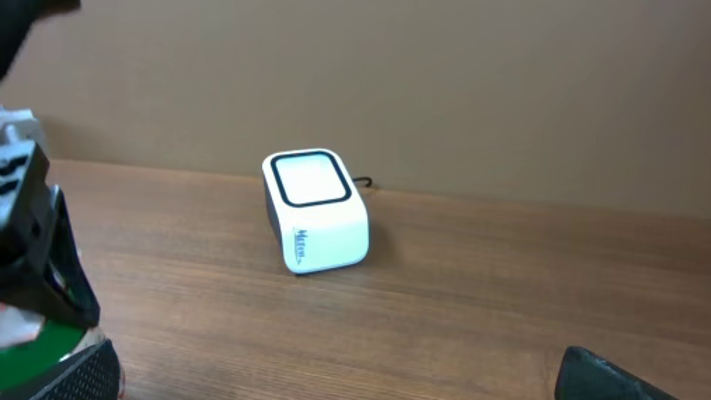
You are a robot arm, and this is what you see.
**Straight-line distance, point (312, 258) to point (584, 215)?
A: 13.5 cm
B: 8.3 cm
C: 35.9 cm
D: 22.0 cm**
C

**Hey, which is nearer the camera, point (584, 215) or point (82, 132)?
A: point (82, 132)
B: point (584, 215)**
B

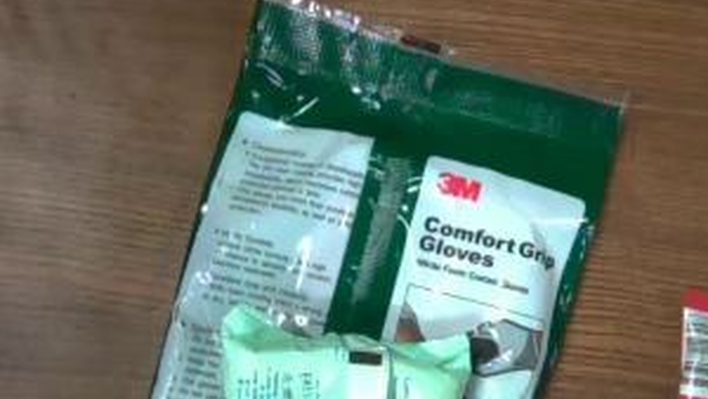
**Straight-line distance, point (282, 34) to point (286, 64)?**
1.2 cm

